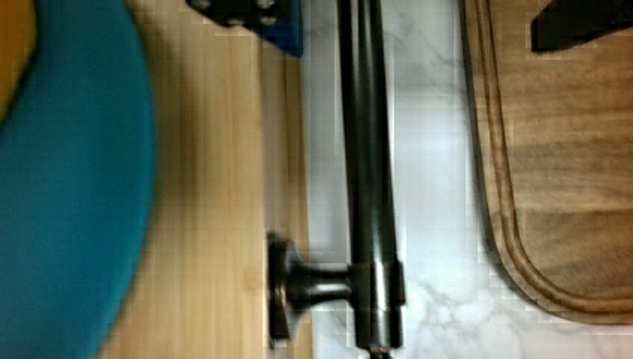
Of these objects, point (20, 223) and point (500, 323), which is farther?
point (500, 323)

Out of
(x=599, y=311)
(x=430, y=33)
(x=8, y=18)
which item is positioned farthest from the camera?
(x=430, y=33)

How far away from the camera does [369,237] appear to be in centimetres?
20.2

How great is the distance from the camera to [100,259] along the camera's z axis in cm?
15.5

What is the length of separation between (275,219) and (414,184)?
4.31 inches

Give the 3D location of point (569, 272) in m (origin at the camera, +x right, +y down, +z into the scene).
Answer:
(0.139, 0.055, 0.261)

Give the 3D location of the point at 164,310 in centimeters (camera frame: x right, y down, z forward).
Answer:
(-5.7, 4.9, 16.7)

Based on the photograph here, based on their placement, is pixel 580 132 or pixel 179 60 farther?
pixel 580 132

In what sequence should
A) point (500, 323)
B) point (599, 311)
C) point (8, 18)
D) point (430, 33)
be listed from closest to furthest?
point (8, 18), point (599, 311), point (500, 323), point (430, 33)

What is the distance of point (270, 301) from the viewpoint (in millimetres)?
188

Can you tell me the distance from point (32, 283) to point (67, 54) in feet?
0.28

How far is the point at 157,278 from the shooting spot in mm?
169

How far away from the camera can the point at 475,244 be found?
28.3cm

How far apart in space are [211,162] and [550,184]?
0.651 ft

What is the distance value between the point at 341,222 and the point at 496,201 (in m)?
0.09

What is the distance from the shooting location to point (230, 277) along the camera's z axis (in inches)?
6.56

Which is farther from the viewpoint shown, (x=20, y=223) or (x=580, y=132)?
(x=580, y=132)

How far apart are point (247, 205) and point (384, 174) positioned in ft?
0.22

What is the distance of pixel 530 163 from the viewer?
0.890 ft

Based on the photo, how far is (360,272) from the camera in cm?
20.0

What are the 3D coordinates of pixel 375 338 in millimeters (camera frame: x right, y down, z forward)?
(22, 69, 196)

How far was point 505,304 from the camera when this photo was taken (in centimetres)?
27.7

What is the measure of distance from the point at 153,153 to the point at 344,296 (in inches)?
4.05
